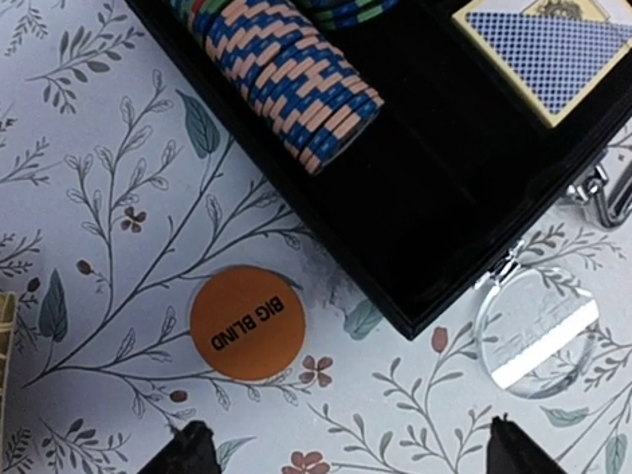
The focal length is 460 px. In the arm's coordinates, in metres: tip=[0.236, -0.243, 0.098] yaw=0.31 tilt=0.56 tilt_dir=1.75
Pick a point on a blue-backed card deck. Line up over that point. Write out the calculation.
Blue-backed card deck: at (549, 24)
Going straight down, the gripper lands at: (333, 362)
Error right in the picture ~ 0.095 m
Error up in the picture ~ 0.146 m
Picture right, in the arm's axes = (cos(yaw), sin(yaw)) = (cos(0.31), sin(0.31)) = (0.952, 0.305)
Picture up, in the arm's axes = (-sin(yaw), cos(yaw)) = (-0.305, 0.952)
Move = error right * picture right + error up * picture up = 0.095 * (0.952, 0.305) + 0.146 * (-0.305, 0.952) = (0.046, 0.168) m
New position = tip + move = (0.236, -0.243) + (0.046, 0.168) = (0.282, -0.075) m
Length of the move = sqrt(0.046**2 + 0.168**2) = 0.174 m
Lined up before moving (within 0.02 m)? 0.174 >= 0.02, so no
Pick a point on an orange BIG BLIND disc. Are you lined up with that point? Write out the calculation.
Orange BIG BLIND disc: at (248, 320)
Going straight down, the gripper lands at: (333, 362)
Error right in the picture ~ -0.035 m
Error up in the picture ~ 0.019 m
Picture right, in the arm's axes = (cos(yaw), sin(yaw)) = (cos(0.31), sin(0.31)) = (0.952, 0.305)
Picture up, in the arm's axes = (-sin(yaw), cos(yaw)) = (-0.305, 0.952)
Move = error right * picture right + error up * picture up = -0.035 * (0.952, 0.305) + 0.019 * (-0.305, 0.952) = (-0.039, 0.007) m
New position = tip + move = (0.236, -0.243) + (-0.039, 0.007) = (0.197, -0.236) m
Length of the move = sqrt((-0.039)**2 + 0.007**2) = 0.040 m
Lined up (within 0.02 m)? 0.040 >= 0.02, so no
